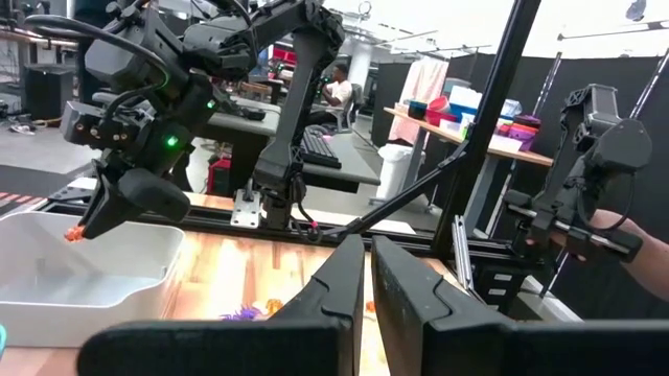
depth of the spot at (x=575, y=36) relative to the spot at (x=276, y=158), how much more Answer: 2.71 m
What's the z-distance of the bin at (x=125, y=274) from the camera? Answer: 0.45 m
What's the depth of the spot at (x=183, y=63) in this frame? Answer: 0.36 m
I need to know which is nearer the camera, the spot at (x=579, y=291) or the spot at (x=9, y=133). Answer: the spot at (x=579, y=291)
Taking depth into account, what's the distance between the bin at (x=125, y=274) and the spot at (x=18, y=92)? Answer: 4.37 m
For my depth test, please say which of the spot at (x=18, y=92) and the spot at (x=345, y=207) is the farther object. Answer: the spot at (x=18, y=92)
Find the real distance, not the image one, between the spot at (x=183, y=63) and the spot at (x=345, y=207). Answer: 0.75 m
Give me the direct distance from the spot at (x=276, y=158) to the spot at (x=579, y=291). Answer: 2.49 m
